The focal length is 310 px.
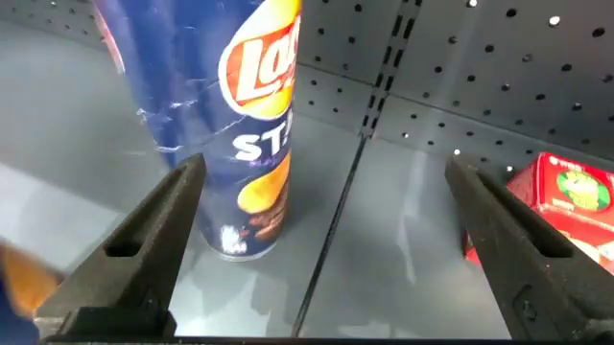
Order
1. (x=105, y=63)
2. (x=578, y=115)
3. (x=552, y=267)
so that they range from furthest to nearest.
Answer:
(x=105, y=63) → (x=578, y=115) → (x=552, y=267)

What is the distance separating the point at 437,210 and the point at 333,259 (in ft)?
0.34

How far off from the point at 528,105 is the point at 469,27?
79 millimetres

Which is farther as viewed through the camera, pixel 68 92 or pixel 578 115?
pixel 68 92

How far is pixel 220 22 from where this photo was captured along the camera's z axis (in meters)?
0.09

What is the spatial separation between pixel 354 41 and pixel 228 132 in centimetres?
16.2

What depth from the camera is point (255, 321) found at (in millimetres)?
219

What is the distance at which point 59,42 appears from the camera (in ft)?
1.25

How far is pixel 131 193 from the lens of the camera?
0.871ft

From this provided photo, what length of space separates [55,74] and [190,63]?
1.210ft

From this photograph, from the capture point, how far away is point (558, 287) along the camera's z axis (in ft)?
0.22

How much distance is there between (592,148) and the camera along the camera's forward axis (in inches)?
9.51

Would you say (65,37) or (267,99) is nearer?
(267,99)

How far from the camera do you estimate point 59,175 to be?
0.901 ft

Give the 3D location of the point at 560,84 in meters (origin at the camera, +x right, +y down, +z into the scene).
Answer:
(0.177, -0.060, 0.215)

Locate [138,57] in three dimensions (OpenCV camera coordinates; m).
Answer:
(-0.056, -0.038, 0.105)

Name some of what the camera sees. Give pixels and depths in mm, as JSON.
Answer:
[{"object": "red box", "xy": [566, 206], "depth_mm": 169}]

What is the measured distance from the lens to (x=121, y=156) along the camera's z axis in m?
0.29
